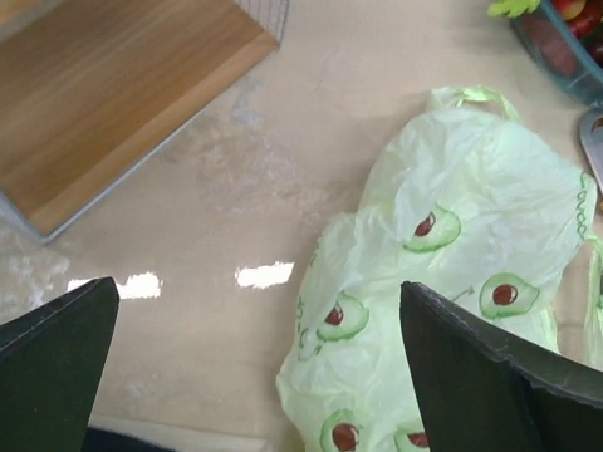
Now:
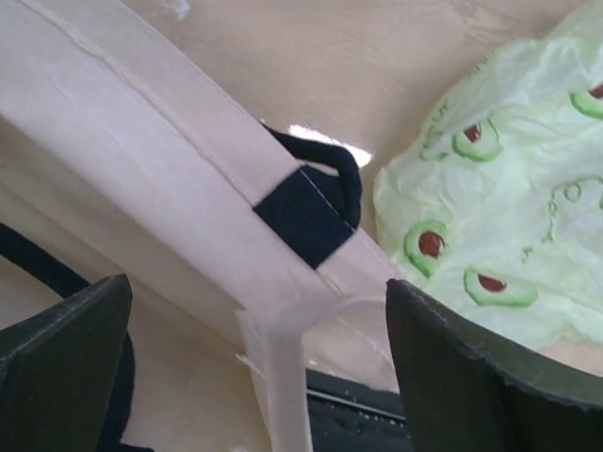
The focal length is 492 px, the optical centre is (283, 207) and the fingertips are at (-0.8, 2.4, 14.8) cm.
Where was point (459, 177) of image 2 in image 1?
[343, 358]
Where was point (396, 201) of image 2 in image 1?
[301, 403]
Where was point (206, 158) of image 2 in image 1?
out of view
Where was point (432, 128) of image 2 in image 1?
[300, 326]
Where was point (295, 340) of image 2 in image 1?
out of view
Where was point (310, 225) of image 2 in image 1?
out of view
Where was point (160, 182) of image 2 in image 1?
out of view
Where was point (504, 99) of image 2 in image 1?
[341, 284]
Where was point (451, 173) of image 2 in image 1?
[335, 358]
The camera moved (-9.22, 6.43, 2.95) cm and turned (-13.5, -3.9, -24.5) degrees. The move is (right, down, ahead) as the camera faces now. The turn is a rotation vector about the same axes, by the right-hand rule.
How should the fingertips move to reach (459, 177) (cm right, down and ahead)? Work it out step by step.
Same point in image 1: (343, 358)
Lens distortion: small
Corrected for the turn = (343, 358) rotated by (13.5, 3.9, 24.5) degrees = (331, 259)
Disparity in x = 331 - 459 = -128 px
Pixels from centre = 331 - 283 = 48 px
Depth = (focal length * move right - pixels from centre * move ahead) / disparity = (492 * (-9.22) - 48 * 2.95) / (-128) = (-4536.24 - 141.6) / (-128) = -4677.84 / (-128) = 36.5 cm
Right of the camera = (x - centre x) * depth / focal length = (459 - 283) * 36.5 / 492 = 13.1 cm
Down from the camera = (y - centre y) * depth / focal length = (177 - 207) * 36.5 / 492 = -2.2 cm
From the fingertips = (right, down, depth) - fingertips = (13.1, -2.2, 36.5) - (-0.8, 2.4, 14.8) = (13.9, -4.6, 21.7) cm
Between the fingers? no
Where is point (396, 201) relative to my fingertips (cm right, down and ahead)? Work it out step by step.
Same point in image 1: (301, 403)
Lens distortion: small
Corrected for the turn = (301, 403) rotated by (13.5, 3.9, 24.5) degrees = (277, 279)
Disparity in x = 277 - 396 = -119 px
Pixels from centre = 277 - 283 = -6 px
Depth = (focal length * move right - pixels from centre * move ahead) / disparity = (492 * (-9.22) - (-6) * 2.95) / (-119) = (-4536.24 - (-17.7)) / (-119) = -4518.54 / (-119) = 38.0 cm
Right of the camera = (x - centre x) * depth / focal length = (396 - 283) * 38.0 / 492 = 8.7 cm
Down from the camera = (y - centre y) * depth / focal length = (201 - 207) * 38.0 / 492 = -0.5 cm
From the fingertips = (right, down, depth) - fingertips = (8.7, -0.5, 38.0) - (-0.8, 2.4, 14.8) = (9.5, -2.9, 23.2) cm
Between the fingers? no
